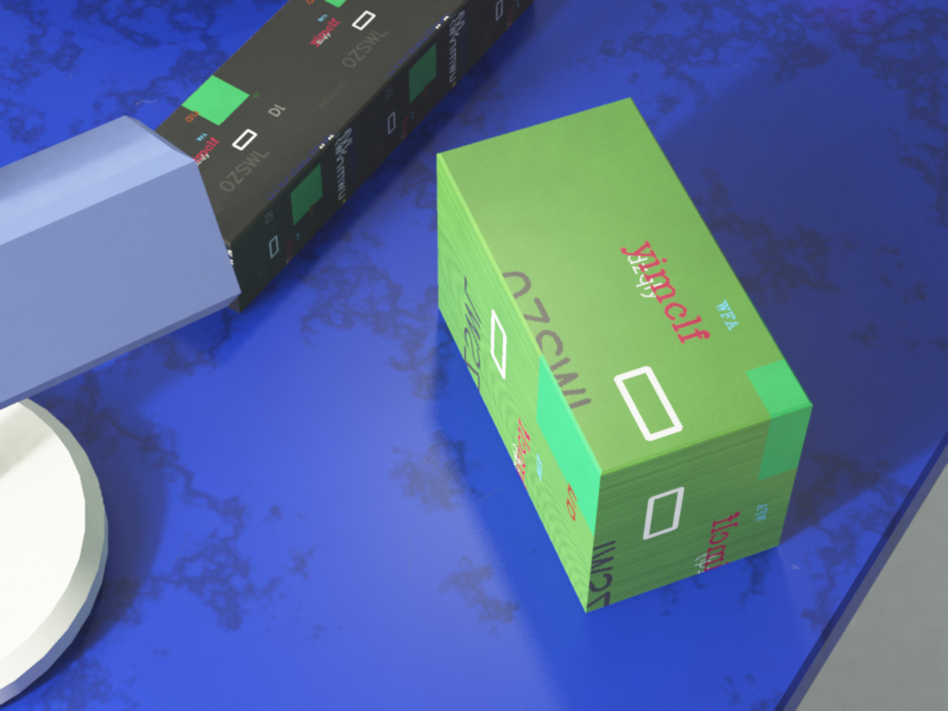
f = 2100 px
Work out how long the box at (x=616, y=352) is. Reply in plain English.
End to end, the box at (x=616, y=352) spans about 14.3 cm.
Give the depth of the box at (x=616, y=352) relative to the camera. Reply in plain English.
The range from the camera to the box at (x=616, y=352) is 58.0 cm.
